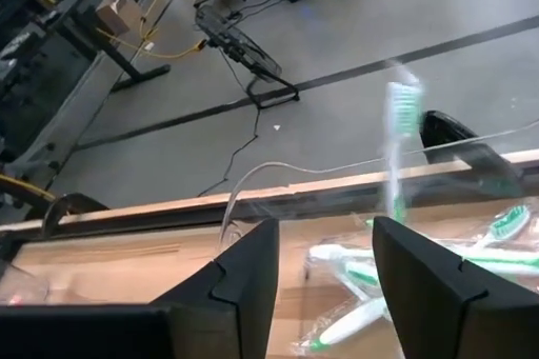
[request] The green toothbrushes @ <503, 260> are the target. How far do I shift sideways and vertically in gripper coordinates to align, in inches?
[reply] Right: 4.7 inches, then down: 2.9 inches
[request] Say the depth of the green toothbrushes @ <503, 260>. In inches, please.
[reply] 8.5 inches
